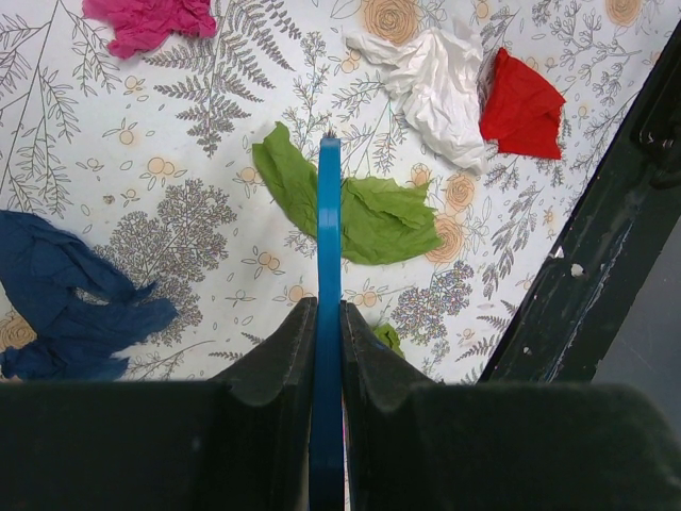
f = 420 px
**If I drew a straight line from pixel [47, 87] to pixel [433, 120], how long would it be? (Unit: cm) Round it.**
About 25cm.

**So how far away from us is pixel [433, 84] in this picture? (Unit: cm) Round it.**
About 30cm.

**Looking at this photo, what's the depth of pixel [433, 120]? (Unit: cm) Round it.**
About 30cm.

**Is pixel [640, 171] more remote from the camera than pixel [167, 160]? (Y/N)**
Y.

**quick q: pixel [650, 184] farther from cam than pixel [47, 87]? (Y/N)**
Y.

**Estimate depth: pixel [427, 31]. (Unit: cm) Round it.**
About 28cm.

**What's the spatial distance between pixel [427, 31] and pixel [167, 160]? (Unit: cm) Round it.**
About 20cm.

